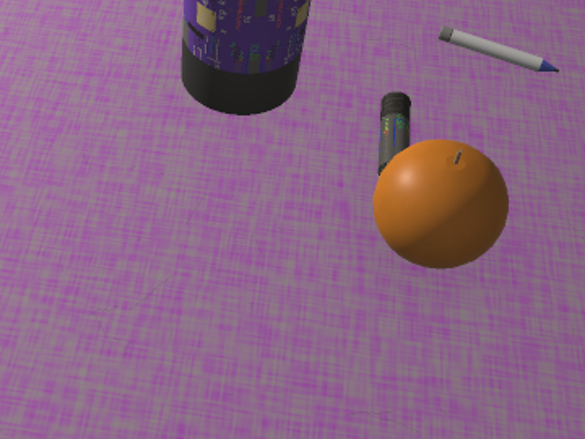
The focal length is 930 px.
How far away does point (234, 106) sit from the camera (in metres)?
0.67

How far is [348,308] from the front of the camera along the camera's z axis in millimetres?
582

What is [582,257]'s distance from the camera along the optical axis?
0.63 m

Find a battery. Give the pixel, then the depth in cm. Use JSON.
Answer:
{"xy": [394, 127], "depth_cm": 65.9}

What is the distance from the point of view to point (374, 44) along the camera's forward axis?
0.75 m

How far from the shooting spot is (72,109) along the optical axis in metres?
0.66

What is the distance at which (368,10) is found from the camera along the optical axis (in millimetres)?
773

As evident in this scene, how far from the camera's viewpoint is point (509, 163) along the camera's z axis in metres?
0.68

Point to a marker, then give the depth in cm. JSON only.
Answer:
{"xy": [494, 49], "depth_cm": 74.4}

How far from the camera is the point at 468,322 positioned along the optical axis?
1.924 feet
